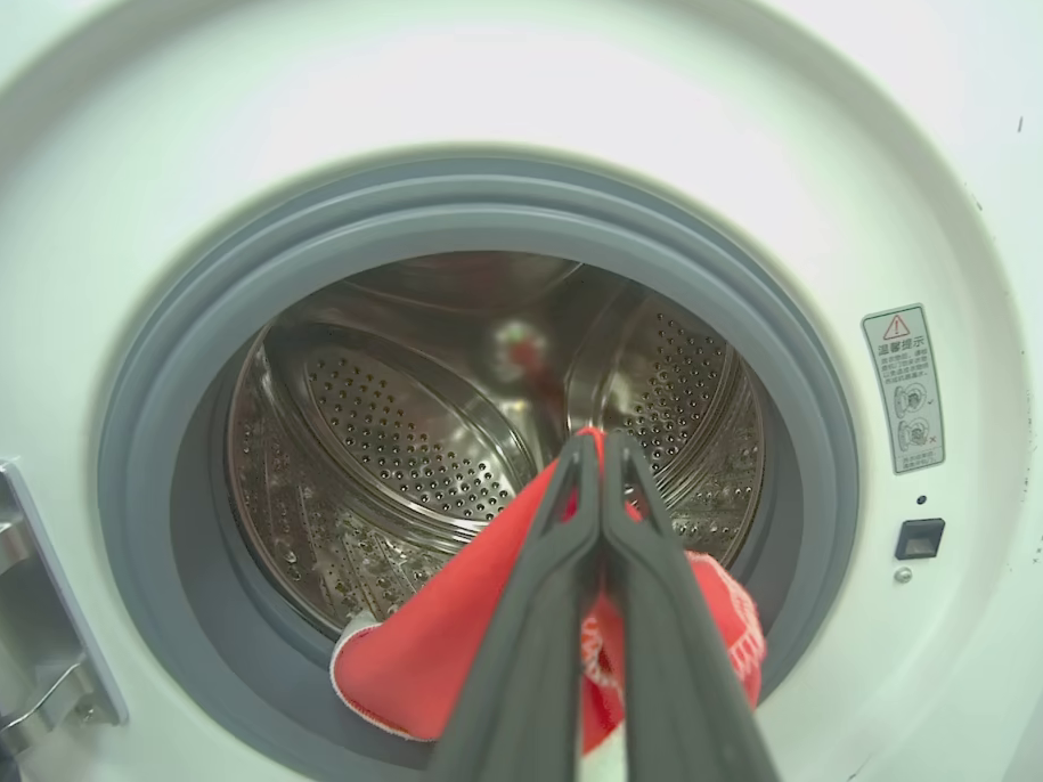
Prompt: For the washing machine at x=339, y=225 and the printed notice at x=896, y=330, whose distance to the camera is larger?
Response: printed notice

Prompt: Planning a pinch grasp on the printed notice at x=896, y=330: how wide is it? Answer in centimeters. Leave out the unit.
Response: 2.6

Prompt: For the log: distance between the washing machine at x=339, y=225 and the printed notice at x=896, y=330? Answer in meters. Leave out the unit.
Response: 0.226

